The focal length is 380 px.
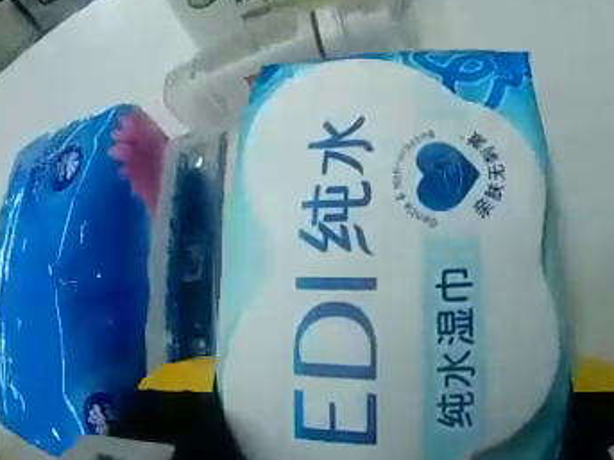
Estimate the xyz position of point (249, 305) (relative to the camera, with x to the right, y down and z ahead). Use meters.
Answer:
(-0.014, 0.017, 0.086)

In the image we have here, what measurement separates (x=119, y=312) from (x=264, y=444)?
72 mm

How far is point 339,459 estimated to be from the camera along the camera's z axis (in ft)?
0.23

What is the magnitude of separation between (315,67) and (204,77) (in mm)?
86

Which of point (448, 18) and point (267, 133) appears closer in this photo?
point (267, 133)

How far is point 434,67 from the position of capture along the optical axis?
91 mm

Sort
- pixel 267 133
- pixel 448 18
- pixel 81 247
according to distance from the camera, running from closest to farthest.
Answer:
pixel 267 133 < pixel 81 247 < pixel 448 18

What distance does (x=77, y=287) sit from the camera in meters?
0.11

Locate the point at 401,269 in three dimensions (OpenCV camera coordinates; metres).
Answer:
(0.020, 0.008, 0.077)

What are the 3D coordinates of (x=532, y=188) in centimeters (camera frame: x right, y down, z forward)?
(5.1, -0.9, 7.5)

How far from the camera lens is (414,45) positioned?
0.17 meters

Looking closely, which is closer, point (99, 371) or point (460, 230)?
point (460, 230)

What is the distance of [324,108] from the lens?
0.09 meters

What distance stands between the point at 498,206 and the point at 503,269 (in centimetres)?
1.4

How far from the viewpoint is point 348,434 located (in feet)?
0.23

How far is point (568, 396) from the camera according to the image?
0.217ft

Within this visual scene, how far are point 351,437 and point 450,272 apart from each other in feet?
0.13

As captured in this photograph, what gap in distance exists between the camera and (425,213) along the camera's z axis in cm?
7.9

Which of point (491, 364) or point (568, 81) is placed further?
point (568, 81)

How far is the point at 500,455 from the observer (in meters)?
0.06

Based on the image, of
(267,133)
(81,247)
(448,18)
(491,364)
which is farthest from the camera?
(448,18)

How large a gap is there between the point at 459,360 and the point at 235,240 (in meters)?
0.06
